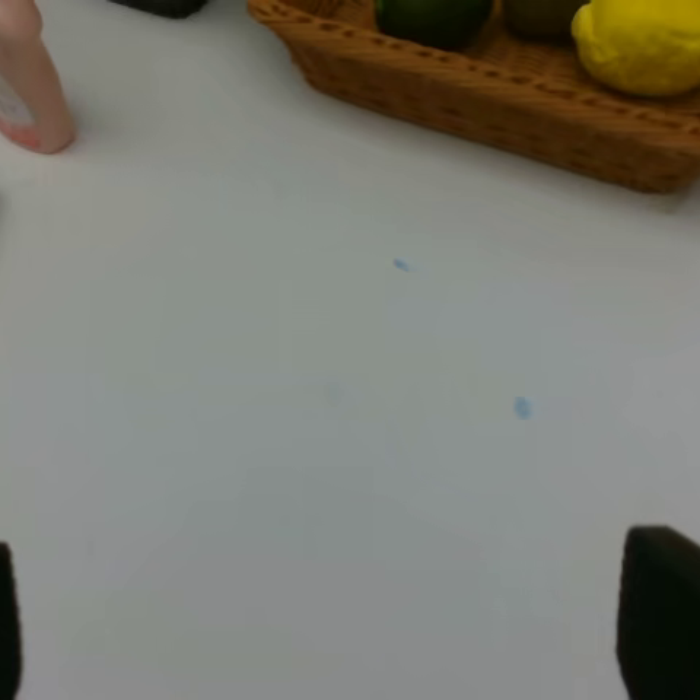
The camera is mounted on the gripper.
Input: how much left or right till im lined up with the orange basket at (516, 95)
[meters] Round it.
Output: It comes to 0.11 meters right.
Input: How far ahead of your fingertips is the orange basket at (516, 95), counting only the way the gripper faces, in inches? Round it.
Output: I'd say 14 inches.
